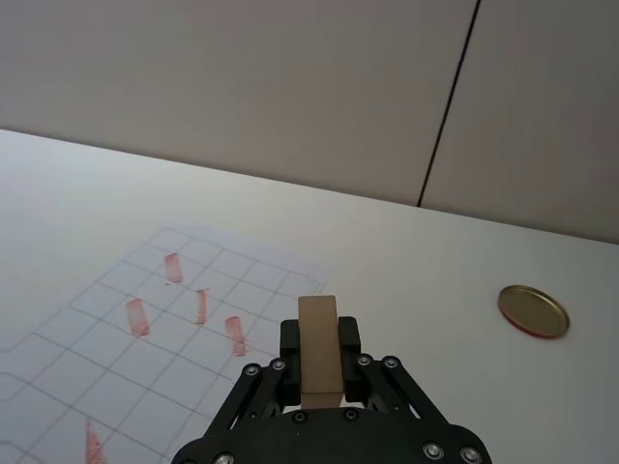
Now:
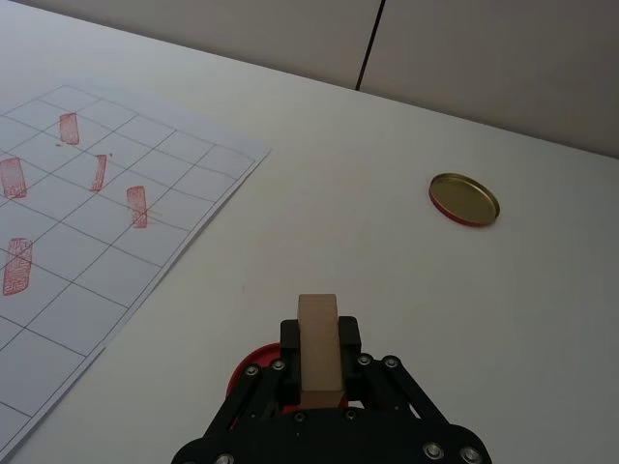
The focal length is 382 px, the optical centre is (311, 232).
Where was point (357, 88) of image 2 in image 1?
[418, 204]
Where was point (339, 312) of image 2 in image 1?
hidden
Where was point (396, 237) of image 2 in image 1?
[472, 352]
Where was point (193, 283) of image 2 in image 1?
hidden
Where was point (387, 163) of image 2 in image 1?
[455, 278]
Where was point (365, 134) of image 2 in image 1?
[431, 250]
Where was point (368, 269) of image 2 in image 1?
[450, 385]
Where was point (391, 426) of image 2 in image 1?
on the gripper
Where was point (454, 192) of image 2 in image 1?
[522, 304]
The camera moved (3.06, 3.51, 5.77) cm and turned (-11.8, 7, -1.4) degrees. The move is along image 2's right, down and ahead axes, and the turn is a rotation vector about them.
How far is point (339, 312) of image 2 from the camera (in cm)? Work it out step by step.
Same point in image 1: hidden, so can't triangulate
Estimated depth ≈ 27.7 cm
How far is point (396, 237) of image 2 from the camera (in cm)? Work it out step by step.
Same point in image 1: (472, 352)
Lens distortion: small
Without the rotation = (472, 352) rotated by (11.8, -7, 1.4) degrees = (412, 270)
Parallax in y = 270 - 237 = 33 px
Pixels from centre = 270 - 232 = 38 px
Depth = (focal length × move down - pixels from centre × move ahead) / parallax = (382 × 3.51 - 38 × 5.77) / 33 = (1340.82 - 219.26) / 33 = 1121.56 / 33 = 34.0 cm
